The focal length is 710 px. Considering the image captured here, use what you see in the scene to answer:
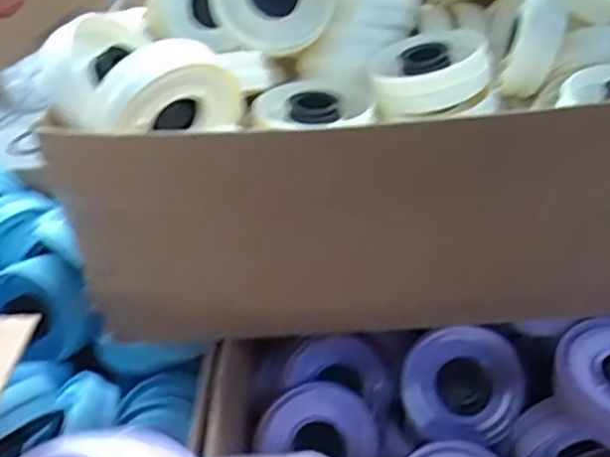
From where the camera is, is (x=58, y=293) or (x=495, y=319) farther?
(x=58, y=293)

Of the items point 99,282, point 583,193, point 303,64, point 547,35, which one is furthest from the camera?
point 303,64

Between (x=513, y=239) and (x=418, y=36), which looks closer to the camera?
(x=513, y=239)

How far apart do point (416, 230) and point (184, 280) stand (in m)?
0.212

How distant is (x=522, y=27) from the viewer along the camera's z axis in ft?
2.394

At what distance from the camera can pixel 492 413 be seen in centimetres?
76.8

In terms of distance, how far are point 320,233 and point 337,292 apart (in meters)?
0.073

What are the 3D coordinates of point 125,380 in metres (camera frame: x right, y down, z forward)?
(-0.221, 0.187, 0.894)

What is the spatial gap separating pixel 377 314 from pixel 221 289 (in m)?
0.151

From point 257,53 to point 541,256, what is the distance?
0.356 meters

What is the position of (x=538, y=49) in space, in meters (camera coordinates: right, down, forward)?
(0.259, -0.198, 0.769)

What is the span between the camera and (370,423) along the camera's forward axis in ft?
2.646

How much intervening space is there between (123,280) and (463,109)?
15.42 inches

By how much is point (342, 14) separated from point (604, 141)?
0.357 metres

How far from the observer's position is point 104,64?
2.059 feet

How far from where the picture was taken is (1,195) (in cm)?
95.6

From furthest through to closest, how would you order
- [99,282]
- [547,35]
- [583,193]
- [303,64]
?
1. [303,64]
2. [547,35]
3. [99,282]
4. [583,193]

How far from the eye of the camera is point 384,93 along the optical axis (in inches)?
28.98

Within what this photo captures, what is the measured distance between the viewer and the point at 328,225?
60.1 centimetres

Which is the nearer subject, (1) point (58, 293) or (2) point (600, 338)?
(2) point (600, 338)

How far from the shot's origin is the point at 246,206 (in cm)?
59.0

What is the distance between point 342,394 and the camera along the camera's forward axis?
2.612ft

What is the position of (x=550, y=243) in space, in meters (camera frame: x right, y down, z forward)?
(0.218, 0.014, 0.623)
